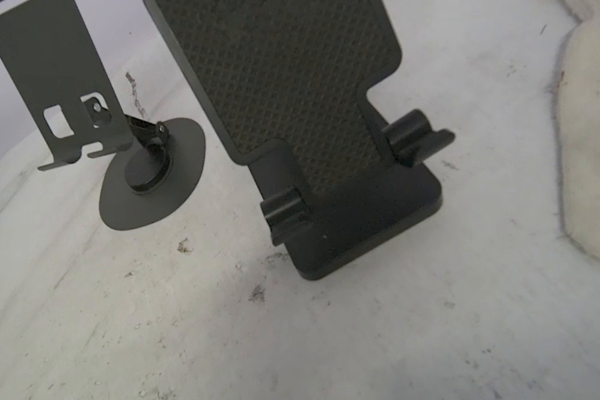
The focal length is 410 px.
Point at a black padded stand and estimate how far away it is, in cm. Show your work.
Pixel: (263, 2)
Edge pixels: (212, 123), (392, 26)
Span in the image = √((392 − 212)² + (123 − 26)²) = 204 px
Actual span ≈ 6.8 cm
Distance = focal length × actual span / span in the image = 410 × 6.8 / 204 = 13.7 cm
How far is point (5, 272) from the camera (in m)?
0.289
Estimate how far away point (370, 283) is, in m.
0.171
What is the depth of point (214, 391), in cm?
17.8
